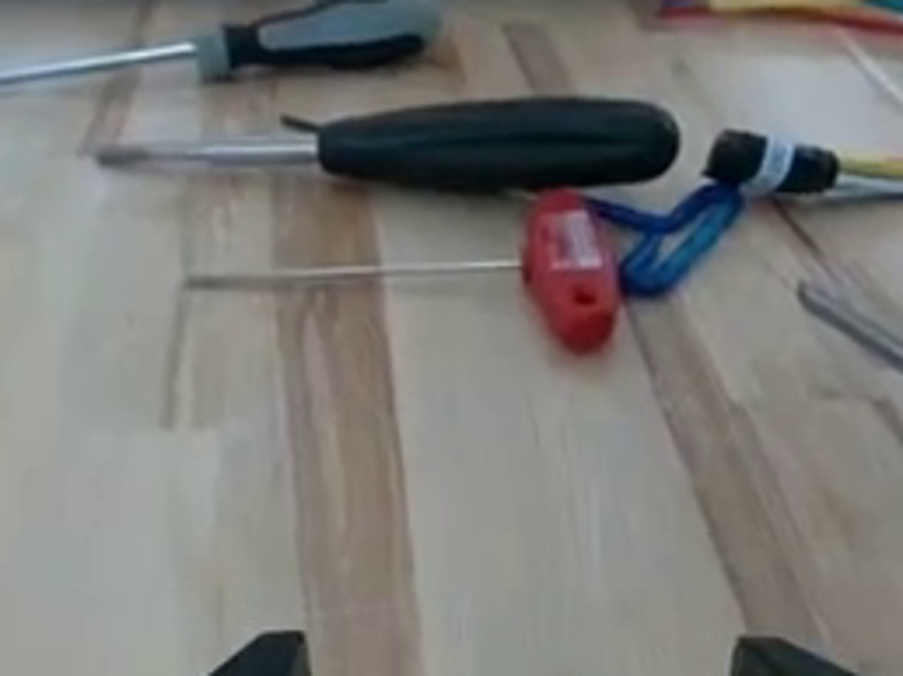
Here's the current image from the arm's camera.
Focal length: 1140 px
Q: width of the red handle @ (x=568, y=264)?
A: about 1.0 inches
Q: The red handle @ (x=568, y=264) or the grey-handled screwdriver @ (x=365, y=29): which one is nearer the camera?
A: the red handle
